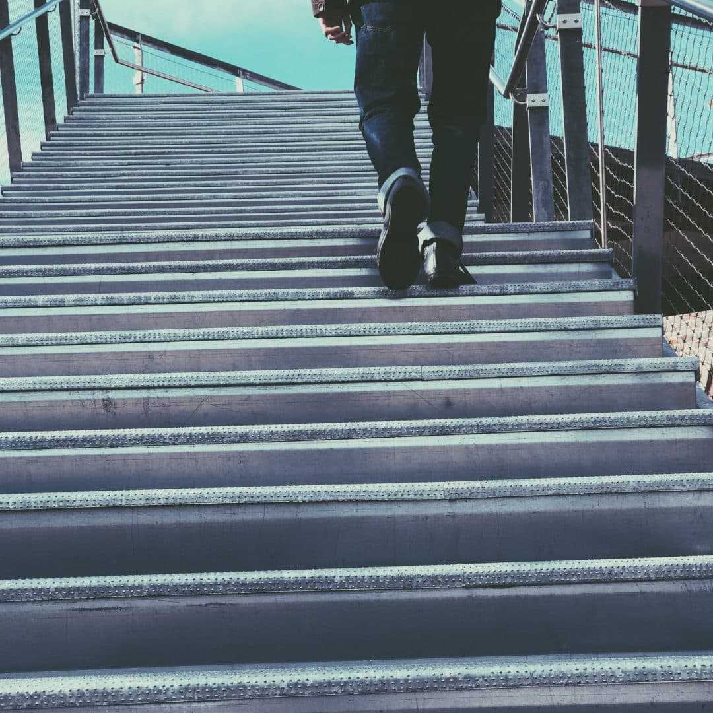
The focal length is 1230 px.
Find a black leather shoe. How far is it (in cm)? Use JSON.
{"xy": [401, 233], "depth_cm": 330.7}
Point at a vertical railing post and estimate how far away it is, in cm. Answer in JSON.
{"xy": [539, 132], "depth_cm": 453.4}
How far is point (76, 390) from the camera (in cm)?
318.7
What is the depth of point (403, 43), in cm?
341.7
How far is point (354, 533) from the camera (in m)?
2.835
